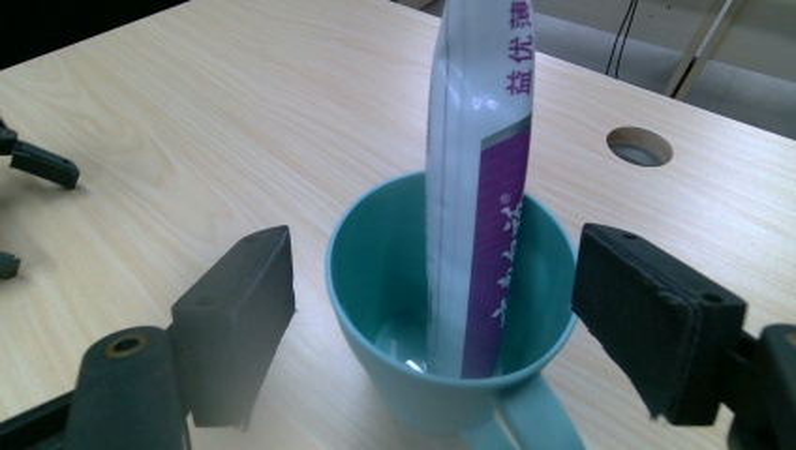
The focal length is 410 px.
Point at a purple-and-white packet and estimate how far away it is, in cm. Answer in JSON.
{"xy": [481, 70], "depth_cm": 11.7}
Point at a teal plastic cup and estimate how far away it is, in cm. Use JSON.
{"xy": [502, 409], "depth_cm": 11.9}
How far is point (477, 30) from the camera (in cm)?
11.3
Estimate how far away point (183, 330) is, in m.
0.064
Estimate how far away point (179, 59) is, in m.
0.437
